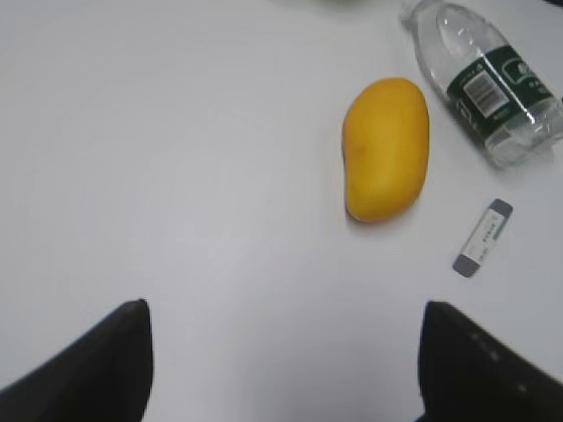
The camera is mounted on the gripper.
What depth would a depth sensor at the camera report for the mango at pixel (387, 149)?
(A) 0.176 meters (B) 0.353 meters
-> (B)
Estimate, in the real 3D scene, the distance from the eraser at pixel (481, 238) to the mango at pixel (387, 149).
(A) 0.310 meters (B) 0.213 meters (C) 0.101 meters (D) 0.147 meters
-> (C)
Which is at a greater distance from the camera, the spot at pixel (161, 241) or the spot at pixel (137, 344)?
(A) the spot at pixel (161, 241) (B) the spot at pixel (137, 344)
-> (A)
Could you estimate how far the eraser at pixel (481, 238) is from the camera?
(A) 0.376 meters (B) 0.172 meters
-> (A)
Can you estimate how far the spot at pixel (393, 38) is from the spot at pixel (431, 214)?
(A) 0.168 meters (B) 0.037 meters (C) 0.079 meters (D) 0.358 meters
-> (A)
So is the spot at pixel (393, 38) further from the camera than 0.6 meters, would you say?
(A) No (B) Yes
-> (A)
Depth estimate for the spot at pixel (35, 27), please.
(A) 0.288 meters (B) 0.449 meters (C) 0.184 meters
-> (B)
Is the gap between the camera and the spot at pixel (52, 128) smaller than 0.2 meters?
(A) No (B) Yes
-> (A)
